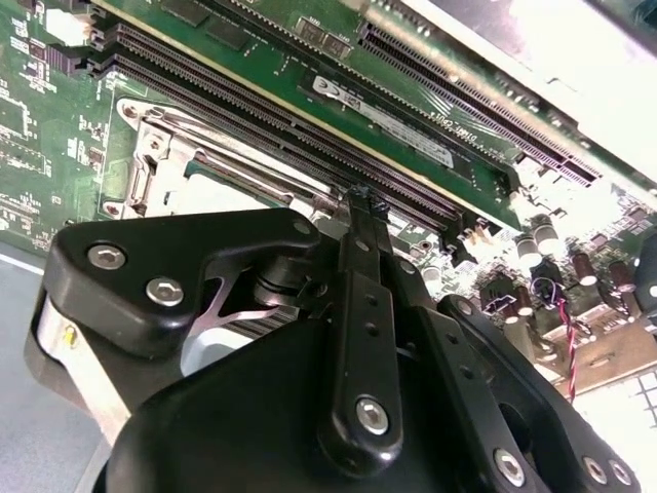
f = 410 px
**which of pixel (383, 345) and pixel (642, 369) does the camera see from farther away**
pixel (642, 369)

**Estimate depth: pixel (596, 401). Measure in centimetres. No need to be exact.**
approximately 16 centimeters

**Does the gap between the lens and pixel (374, 47) exceed 4.7 centimeters? Write 1 for yes and 0 for no.**
1

**Say the depth of pixel (561, 351). Measure in centimetres. No need to be exact.**
approximately 18 centimeters

